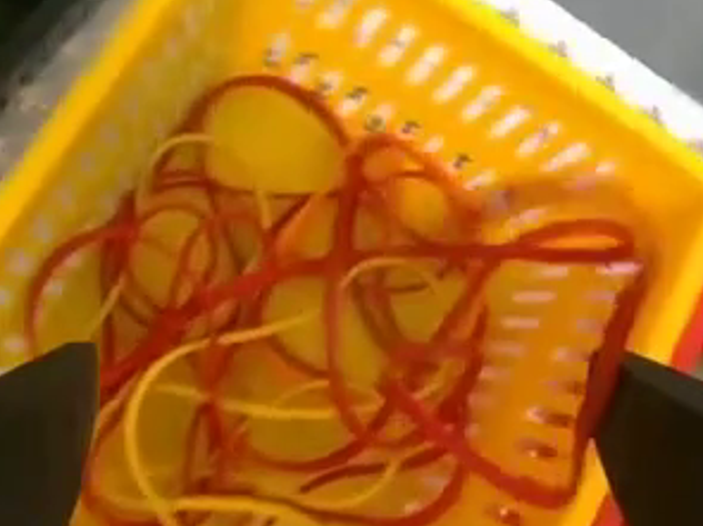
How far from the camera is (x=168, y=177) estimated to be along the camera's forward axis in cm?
17.0

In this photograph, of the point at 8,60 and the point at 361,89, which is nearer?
the point at 8,60

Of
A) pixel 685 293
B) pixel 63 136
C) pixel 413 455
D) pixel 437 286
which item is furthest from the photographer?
pixel 437 286

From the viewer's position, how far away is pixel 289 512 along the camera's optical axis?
0.519 feet

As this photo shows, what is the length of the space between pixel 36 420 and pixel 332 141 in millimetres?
119

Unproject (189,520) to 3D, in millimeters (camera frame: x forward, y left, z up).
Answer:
(159, 34, -53)

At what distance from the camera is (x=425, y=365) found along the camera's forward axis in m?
0.183

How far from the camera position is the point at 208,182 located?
0.570 feet

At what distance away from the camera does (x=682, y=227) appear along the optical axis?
154 mm

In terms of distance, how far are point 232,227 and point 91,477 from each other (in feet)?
0.203

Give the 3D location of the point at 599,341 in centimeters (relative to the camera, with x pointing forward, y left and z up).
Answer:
(15.6, -4.8, -1.5)

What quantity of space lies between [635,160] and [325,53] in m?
0.068

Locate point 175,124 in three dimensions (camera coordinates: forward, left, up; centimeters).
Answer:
(17.1, 4.0, 3.1)

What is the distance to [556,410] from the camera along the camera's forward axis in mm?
155

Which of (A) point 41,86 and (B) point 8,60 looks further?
(A) point 41,86

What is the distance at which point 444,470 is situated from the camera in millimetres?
166

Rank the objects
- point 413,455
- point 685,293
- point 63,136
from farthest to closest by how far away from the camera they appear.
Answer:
point 413,455
point 685,293
point 63,136

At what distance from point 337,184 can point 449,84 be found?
0.039 metres

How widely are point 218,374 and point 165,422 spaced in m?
0.015

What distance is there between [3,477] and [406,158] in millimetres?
128

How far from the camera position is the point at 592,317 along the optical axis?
0.534 ft

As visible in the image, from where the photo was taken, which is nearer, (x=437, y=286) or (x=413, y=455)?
(x=413, y=455)

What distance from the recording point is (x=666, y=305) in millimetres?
146
